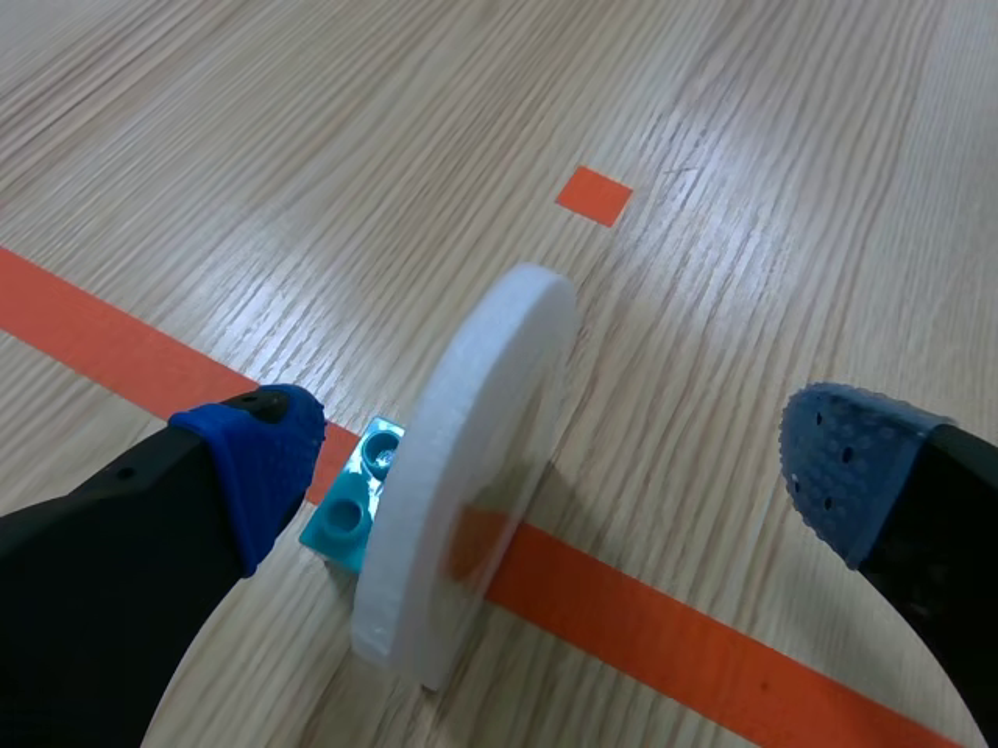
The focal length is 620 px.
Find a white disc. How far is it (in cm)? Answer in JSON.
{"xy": [456, 463], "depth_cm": 7.6}
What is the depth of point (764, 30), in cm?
23.3
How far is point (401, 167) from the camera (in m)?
0.193
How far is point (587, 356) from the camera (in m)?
0.166
